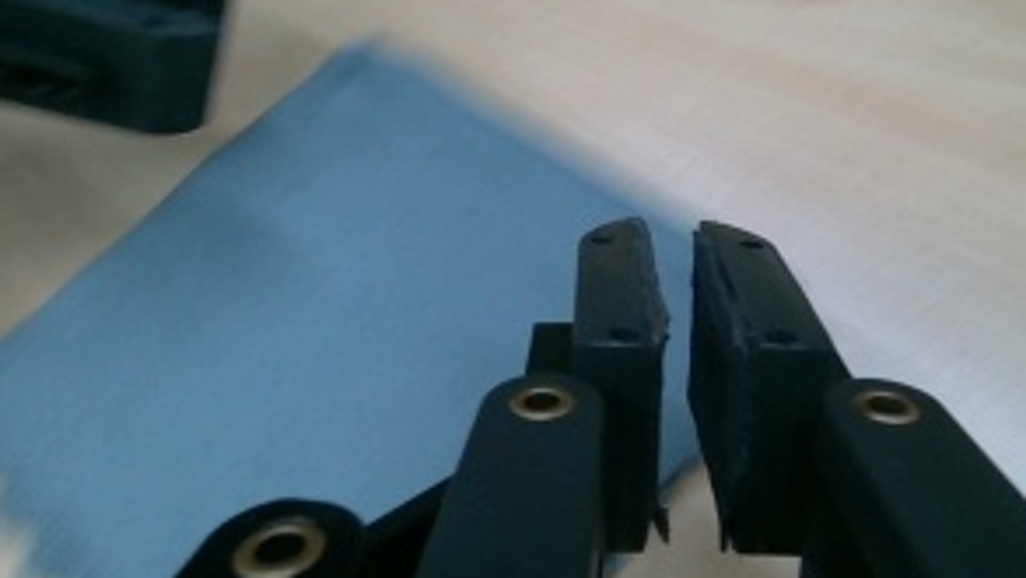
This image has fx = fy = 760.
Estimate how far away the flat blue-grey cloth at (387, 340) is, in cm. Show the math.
Physical size: about 12.7 cm
Edges: (38, 564), (619, 192)
Apparent size = sqrt((619 - 38)^2 + (564 - 192)^2) = 690 px
Distance = focal length * physical size / apparent size = 760 * 12.7 / 690 = 14.0 cm
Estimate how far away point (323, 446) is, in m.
0.136
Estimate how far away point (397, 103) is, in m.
0.181
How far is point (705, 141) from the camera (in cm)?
16.1
